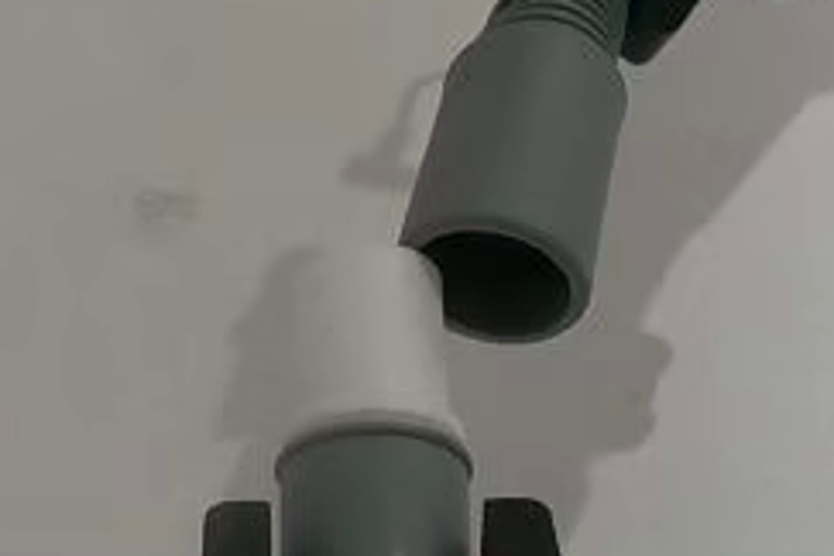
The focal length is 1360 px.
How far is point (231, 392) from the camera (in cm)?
33.6
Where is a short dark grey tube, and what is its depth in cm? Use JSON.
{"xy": [519, 163], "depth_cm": 18.9}
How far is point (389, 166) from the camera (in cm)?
38.4
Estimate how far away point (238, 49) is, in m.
0.424
